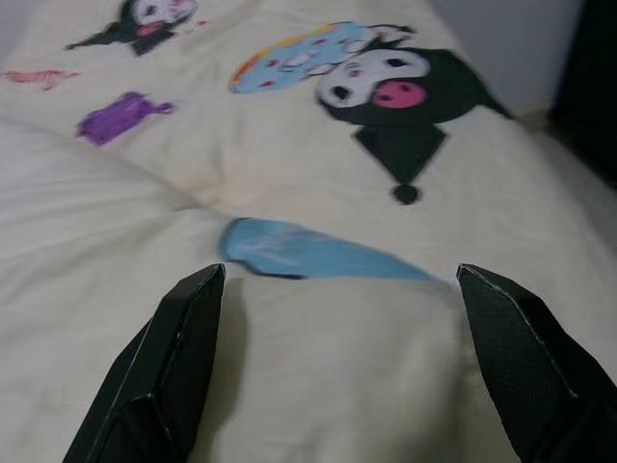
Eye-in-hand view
Find the distance between pixel (305, 310) and the camera.
Roughly 10.4 cm from the viewpoint.
what is distance of pixel (221, 357) to the camera
10.1 cm or so.
Tell me if pixel (128, 386) is farther away than pixel (268, 89). Yes or no?
No
How far are pixel (372, 404) and pixel (221, 357) from each other?
That's roughly 4.1 cm.
depth from camera for pixel (225, 369)
9.7 cm or so.
Let me know the depth of pixel (176, 295).
Close to 8.7 cm.
